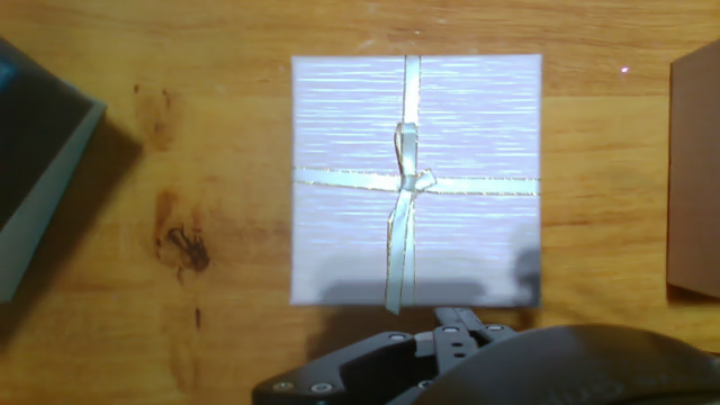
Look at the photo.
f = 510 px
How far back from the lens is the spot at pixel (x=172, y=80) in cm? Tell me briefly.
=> Seen from the camera, the spot at pixel (x=172, y=80) lies at a depth of 34.0 cm.
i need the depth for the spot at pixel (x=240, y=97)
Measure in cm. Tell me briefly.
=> The spot at pixel (x=240, y=97) lies at roughly 34.0 cm from the camera.
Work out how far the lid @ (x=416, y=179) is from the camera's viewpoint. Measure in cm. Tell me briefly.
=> The lid @ (x=416, y=179) lies at roughly 30.3 cm from the camera.
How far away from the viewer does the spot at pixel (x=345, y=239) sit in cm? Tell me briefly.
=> The spot at pixel (x=345, y=239) is at a depth of 30.4 cm.
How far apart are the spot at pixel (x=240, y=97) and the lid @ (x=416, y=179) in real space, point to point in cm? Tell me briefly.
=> The estimated distance from the lid @ (x=416, y=179) to the spot at pixel (x=240, y=97) is 13.3 cm.
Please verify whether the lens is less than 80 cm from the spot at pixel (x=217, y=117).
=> Yes.
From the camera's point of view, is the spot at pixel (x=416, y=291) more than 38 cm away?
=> No.
